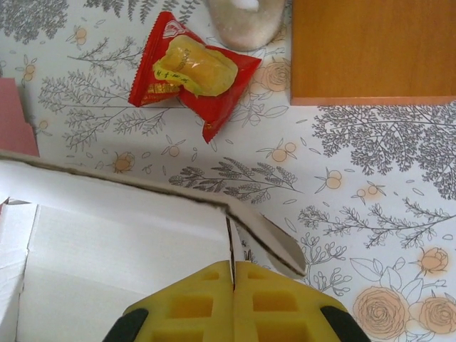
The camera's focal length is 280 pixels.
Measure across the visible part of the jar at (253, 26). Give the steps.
True span ≈ 5.4 cm
Opposite edges: (213, 26), (280, 26)
Apparent span = 280 - 213 = 67 px
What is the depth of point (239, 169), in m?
0.23
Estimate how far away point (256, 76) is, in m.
0.24
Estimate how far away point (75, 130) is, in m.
0.26
